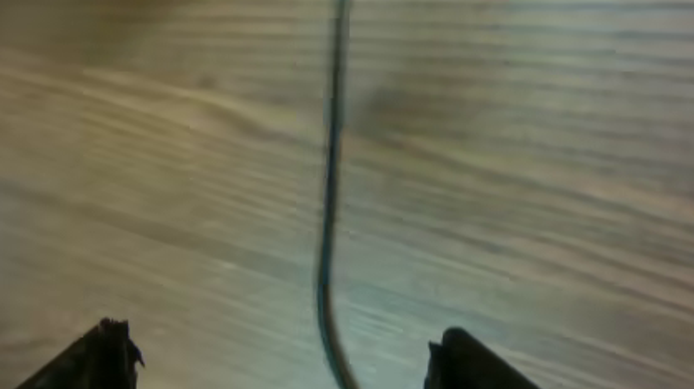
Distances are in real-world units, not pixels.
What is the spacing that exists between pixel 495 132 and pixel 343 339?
0.121 metres

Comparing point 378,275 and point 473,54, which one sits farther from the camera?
point 378,275

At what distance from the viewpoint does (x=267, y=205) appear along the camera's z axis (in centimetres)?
25.6

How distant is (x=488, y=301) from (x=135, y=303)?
181 millimetres

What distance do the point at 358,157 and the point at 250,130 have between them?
0.052 m

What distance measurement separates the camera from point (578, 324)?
24.1 centimetres

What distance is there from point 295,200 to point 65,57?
139mm

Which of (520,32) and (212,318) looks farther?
(212,318)

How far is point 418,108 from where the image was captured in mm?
230

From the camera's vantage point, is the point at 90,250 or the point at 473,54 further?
the point at 90,250

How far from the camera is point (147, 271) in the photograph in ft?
0.921

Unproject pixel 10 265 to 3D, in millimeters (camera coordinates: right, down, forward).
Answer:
(-197, 42, 300)

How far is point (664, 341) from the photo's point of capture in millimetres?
236

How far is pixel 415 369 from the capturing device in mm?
263

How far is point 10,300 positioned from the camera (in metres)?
0.307

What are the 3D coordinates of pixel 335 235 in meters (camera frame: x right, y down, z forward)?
(-0.006, 0.019, 0.253)

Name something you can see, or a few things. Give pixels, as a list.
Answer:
- cable (330, 193)

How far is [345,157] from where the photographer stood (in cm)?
24.2
